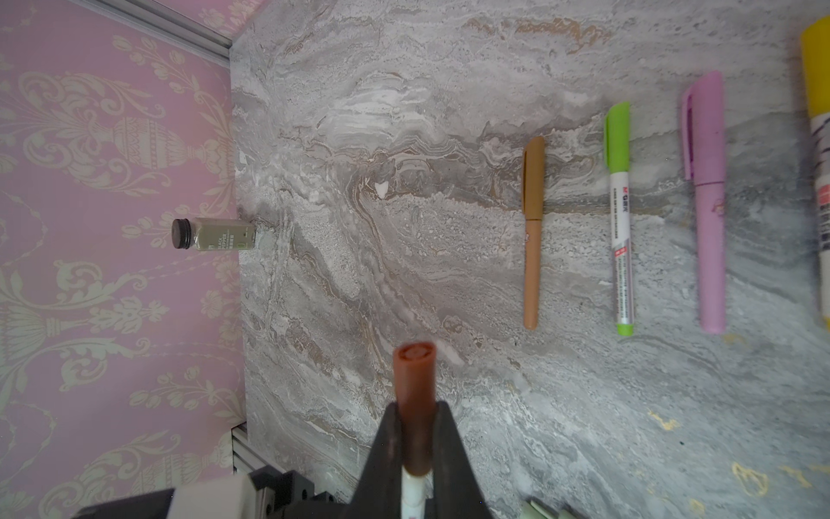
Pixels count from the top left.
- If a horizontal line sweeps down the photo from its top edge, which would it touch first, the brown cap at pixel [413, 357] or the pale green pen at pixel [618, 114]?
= the pale green pen
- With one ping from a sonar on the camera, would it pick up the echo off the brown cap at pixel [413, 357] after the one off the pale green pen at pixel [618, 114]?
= no
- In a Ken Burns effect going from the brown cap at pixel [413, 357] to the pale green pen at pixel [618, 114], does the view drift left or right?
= right
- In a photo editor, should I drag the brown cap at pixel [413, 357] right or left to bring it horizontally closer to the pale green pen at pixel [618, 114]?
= right
